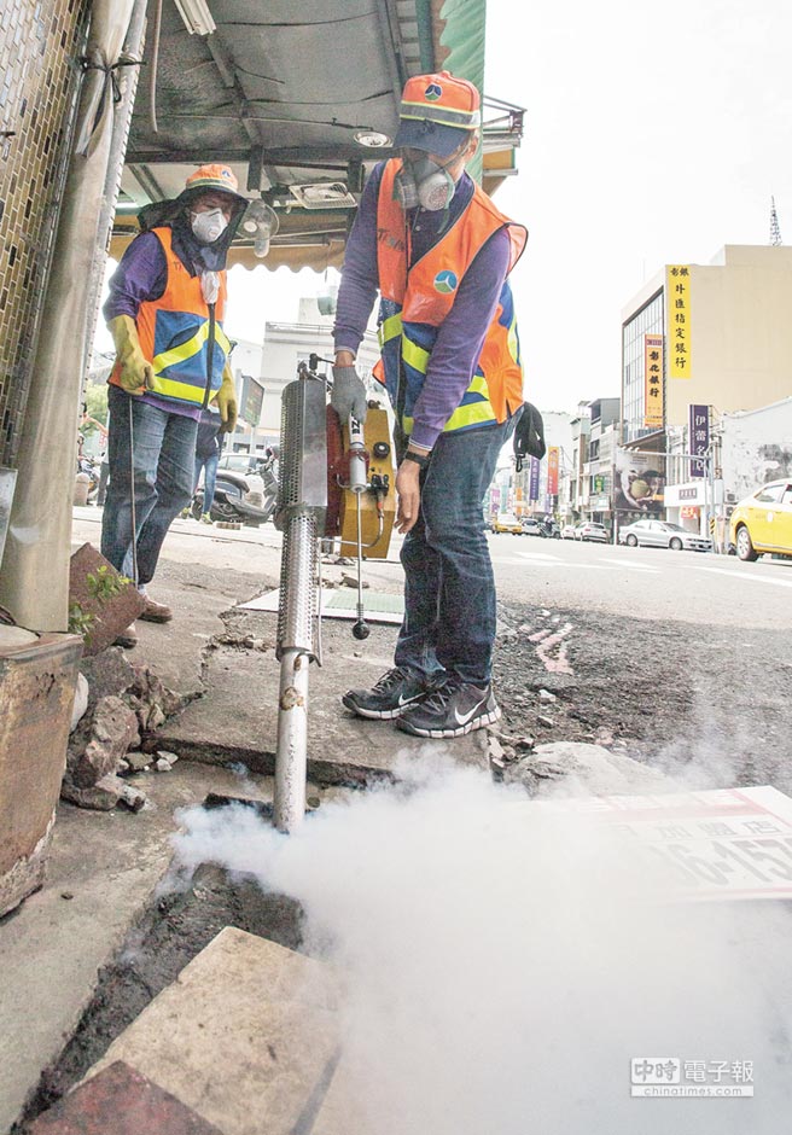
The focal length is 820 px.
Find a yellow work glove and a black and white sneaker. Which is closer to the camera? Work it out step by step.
Yellow work glove: pixel (130, 355), depth ≈ 249.0 cm
Black and white sneaker: pixel (452, 710), depth ≈ 218.7 cm
Compare the depths: 218.7 < 249.0
Answer: black and white sneaker
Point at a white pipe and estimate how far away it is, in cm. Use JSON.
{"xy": [291, 741], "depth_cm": 153.0}
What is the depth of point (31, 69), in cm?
148.5
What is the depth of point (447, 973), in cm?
124.2
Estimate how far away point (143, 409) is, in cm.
261.8
